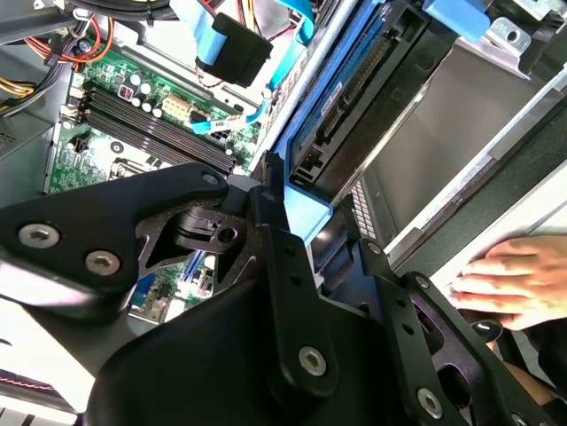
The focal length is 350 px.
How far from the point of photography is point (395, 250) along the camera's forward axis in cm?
17.8

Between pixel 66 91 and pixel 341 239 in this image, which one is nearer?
pixel 341 239

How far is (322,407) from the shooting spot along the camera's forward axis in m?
0.06

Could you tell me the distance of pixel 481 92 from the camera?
195mm

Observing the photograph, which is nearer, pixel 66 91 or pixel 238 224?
pixel 238 224

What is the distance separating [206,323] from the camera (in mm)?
68

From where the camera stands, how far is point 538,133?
0.13m

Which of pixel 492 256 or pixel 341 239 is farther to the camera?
pixel 492 256

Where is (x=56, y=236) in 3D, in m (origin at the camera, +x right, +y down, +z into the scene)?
(-0.042, 0.005, 0.065)

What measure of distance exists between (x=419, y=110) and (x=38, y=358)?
0.27 metres

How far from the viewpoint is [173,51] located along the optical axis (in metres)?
0.28

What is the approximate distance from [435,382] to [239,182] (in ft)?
0.27

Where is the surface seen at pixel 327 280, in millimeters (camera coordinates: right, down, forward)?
(17, 25, 128)

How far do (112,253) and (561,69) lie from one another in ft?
0.51

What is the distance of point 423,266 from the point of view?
0.18 m

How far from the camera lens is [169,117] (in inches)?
11.80

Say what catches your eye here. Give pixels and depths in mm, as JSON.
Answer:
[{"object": "disk", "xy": [345, 95], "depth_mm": 116}]
